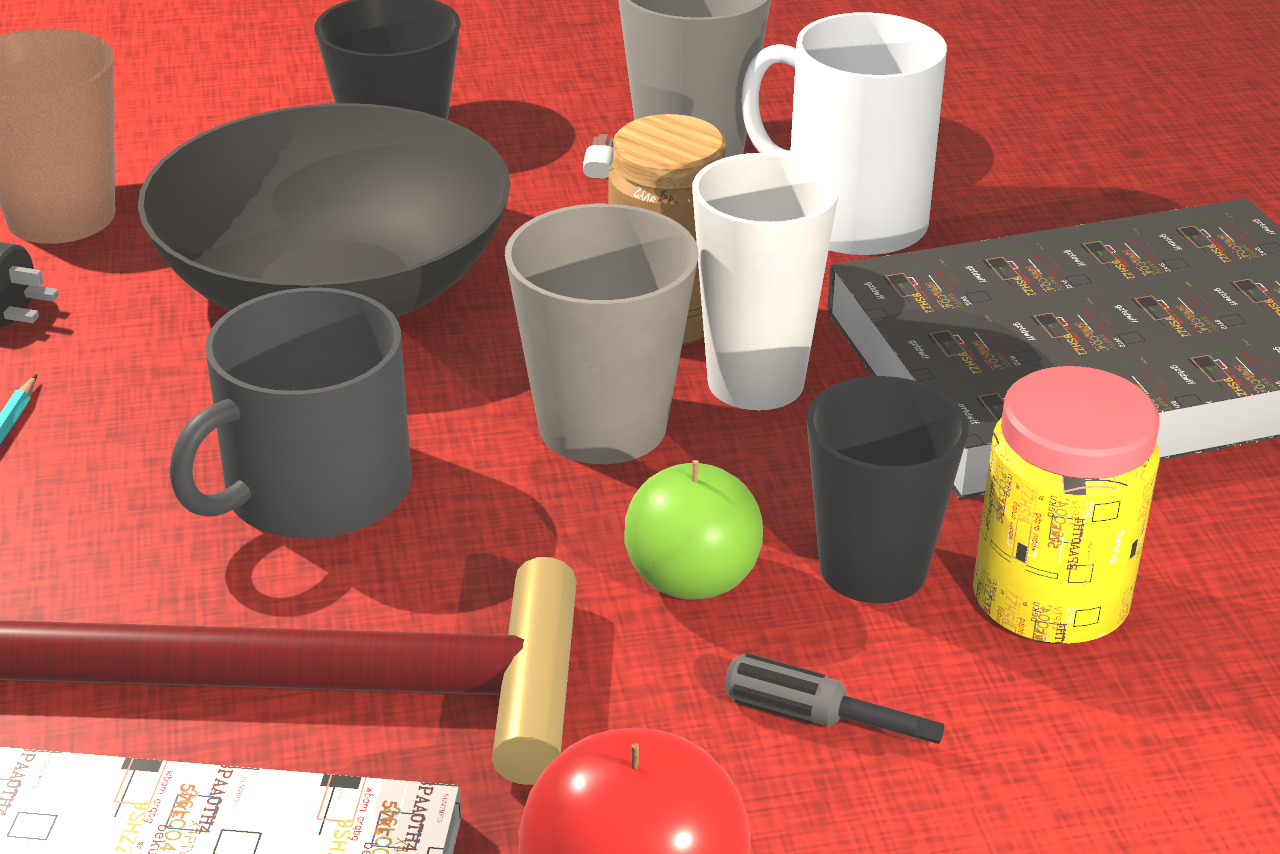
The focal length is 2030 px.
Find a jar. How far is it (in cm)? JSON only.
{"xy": [1066, 504], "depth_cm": 82.8}
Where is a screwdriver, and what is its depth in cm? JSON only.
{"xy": [814, 698], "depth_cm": 82.7}
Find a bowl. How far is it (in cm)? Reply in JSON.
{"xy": [326, 204], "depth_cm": 115.5}
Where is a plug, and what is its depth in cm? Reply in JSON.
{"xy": [599, 157], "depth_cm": 120.8}
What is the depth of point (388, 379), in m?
0.91
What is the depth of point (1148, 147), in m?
1.25
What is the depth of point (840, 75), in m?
1.08
